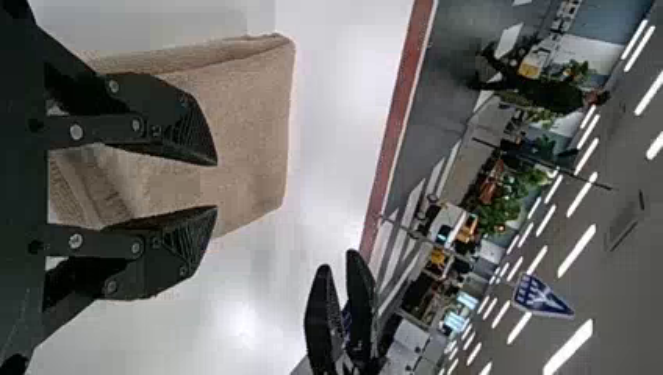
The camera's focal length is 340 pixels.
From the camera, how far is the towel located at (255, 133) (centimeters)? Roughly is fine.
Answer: The towel located at (255, 133) is at a depth of 30 centimeters.
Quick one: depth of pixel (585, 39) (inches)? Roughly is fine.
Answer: From the viewpoint of this photo, pixel (585, 39) is 363 inches away.
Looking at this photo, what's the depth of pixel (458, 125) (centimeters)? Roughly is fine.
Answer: The range from the camera to pixel (458, 125) is 544 centimeters.
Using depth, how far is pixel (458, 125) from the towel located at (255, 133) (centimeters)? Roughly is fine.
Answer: A straight line from pixel (458, 125) to the towel located at (255, 133) would be 563 centimeters long.
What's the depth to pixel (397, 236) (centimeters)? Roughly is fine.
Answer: Pixel (397, 236) sits 502 centimeters from the camera.
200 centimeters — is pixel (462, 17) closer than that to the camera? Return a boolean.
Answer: False
